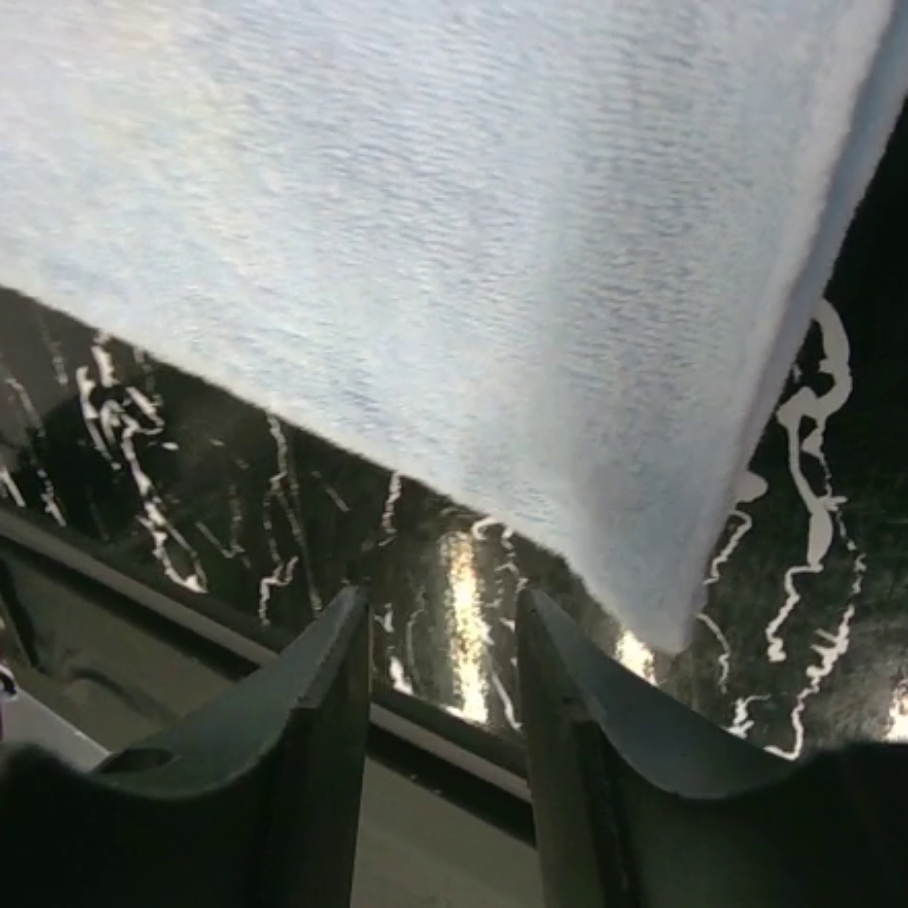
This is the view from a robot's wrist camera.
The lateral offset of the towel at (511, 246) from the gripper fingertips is 13 millimetres right.
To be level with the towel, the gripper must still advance 57 millimetres.
